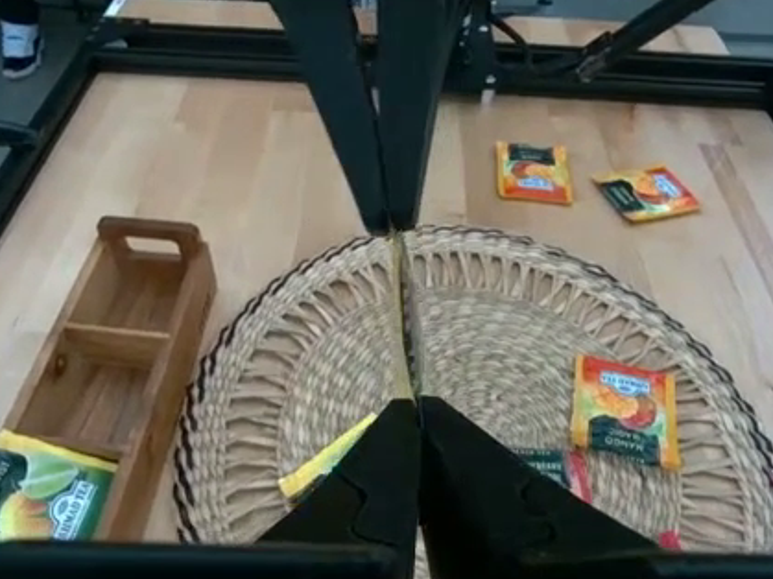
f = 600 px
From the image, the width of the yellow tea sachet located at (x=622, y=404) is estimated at 6.5 cm.
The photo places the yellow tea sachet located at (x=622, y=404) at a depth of 38.4 cm.
